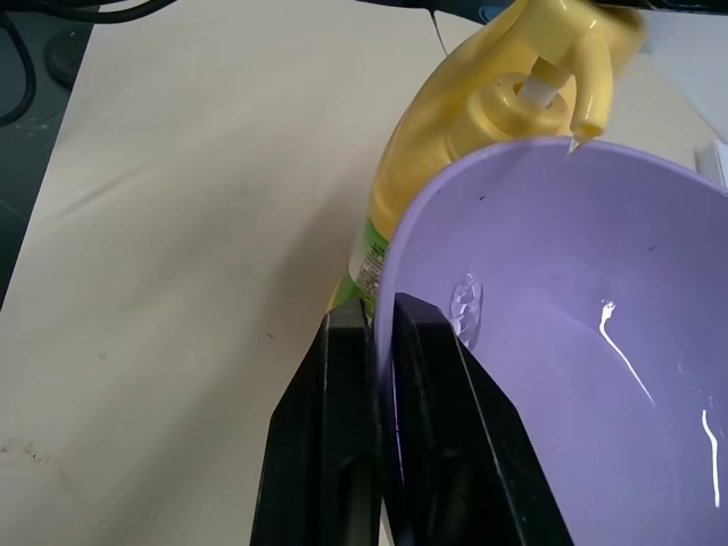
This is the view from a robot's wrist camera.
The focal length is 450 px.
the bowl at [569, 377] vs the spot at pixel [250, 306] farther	spot at pixel [250, 306]
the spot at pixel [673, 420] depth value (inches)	5.6
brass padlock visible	no
